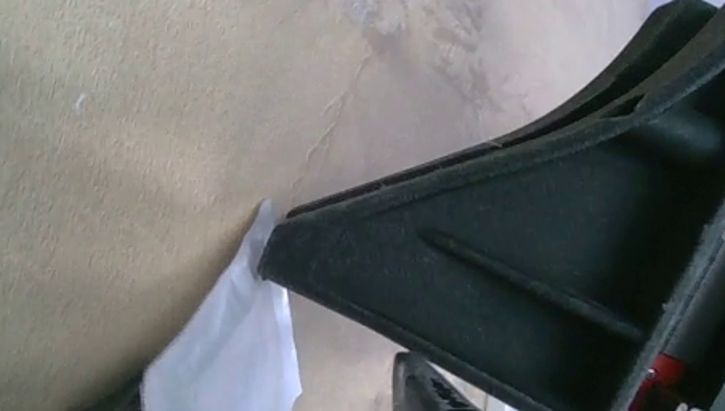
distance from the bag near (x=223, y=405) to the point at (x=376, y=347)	83 millimeters
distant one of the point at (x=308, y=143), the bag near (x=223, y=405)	the point at (x=308, y=143)
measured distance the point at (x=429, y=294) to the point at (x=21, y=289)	79 millimeters
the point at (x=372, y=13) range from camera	217 millimeters
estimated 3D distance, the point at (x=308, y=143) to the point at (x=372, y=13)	53 millimeters
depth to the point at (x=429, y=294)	146 millimeters
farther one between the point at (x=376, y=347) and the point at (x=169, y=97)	the point at (x=376, y=347)
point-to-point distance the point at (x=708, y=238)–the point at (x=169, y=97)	110 millimeters
